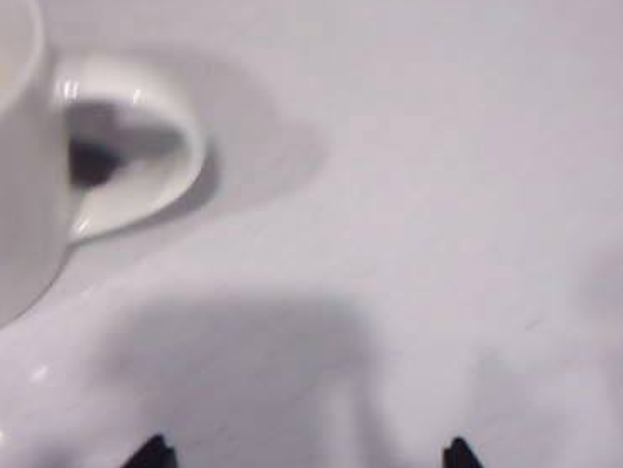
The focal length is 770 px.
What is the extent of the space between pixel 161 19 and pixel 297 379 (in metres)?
0.177

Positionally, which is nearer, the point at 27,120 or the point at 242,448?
the point at 27,120

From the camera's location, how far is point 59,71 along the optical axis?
0.697 ft

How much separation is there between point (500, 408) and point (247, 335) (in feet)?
0.280

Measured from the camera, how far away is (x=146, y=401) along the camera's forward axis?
241 millimetres

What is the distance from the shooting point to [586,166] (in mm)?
319

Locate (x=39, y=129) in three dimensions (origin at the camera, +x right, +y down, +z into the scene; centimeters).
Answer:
(-6.8, -2.6, 19.8)

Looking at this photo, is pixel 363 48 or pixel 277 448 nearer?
pixel 277 448

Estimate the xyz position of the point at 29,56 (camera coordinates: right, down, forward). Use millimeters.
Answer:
(-71, -45, 200)

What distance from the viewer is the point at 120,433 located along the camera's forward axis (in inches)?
9.23

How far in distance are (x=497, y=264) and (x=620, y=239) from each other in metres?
0.056

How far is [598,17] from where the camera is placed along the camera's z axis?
1.265 feet

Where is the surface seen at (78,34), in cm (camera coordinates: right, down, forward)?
(-9.7, -8.3, 32.6)

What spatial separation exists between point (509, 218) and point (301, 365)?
0.342 feet

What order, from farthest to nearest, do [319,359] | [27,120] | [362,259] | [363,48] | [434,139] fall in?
[363,48] > [434,139] > [362,259] > [319,359] > [27,120]

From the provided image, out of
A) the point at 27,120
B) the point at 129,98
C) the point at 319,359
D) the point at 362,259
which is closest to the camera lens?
the point at 27,120

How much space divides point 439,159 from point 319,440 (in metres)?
0.127

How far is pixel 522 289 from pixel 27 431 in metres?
0.167

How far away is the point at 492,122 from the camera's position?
1.077 feet

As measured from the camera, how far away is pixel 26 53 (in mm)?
206

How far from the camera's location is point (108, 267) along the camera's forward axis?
10.43 inches

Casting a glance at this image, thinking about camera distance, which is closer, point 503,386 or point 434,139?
point 503,386

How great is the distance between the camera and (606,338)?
0.885 feet
